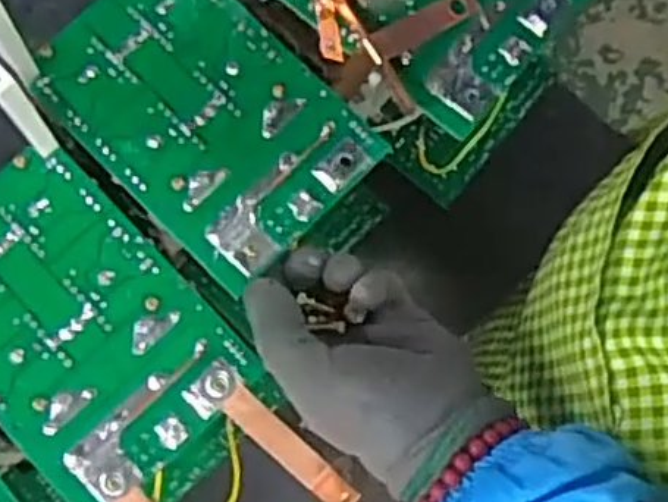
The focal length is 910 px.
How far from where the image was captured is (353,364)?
41.4 cm

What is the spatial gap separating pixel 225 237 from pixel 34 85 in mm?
126

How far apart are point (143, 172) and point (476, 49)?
7.22 inches

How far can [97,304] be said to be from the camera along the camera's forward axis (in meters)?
0.441

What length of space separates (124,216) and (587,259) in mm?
230

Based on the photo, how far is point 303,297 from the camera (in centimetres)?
46.2

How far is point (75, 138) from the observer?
17.98 inches

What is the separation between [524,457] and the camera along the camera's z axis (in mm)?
378

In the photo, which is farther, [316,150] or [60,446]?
[316,150]

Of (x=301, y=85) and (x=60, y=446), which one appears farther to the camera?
(x=301, y=85)

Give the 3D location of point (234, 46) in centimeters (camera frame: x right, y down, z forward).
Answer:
(-5.2, -10.6, 47.4)

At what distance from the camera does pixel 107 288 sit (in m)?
0.444

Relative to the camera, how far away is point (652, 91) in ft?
4.635

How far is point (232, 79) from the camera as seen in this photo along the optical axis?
18.54 inches

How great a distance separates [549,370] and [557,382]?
0.035ft

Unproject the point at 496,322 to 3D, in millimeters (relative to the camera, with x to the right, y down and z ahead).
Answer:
(114, 50, 649)

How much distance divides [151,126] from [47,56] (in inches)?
2.59

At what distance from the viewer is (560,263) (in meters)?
0.482

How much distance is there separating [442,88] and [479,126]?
0.091 ft

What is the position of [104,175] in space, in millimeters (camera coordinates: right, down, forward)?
(-116, -38, 456)
